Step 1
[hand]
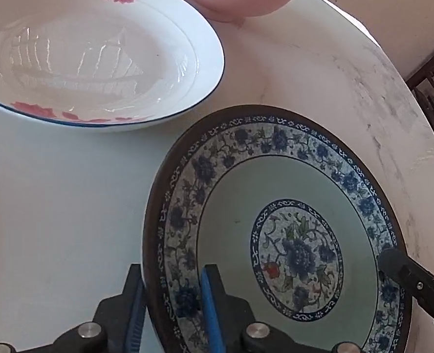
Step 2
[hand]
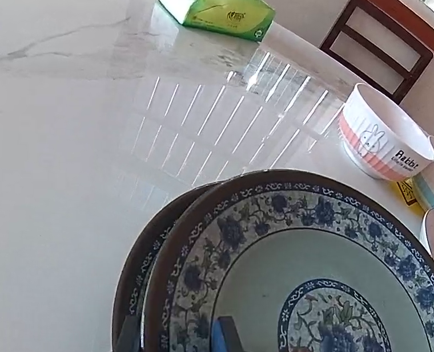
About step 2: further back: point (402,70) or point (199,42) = point (402,70)
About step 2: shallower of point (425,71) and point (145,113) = point (145,113)
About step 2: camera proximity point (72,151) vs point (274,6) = point (72,151)
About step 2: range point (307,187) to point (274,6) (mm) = 1099
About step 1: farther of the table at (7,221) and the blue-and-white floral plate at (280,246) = blue-and-white floral plate
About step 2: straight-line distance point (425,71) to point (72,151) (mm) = 1254
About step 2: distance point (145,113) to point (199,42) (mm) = 187
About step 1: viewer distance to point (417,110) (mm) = 511
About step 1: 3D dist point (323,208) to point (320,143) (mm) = 47
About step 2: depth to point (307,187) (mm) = 189
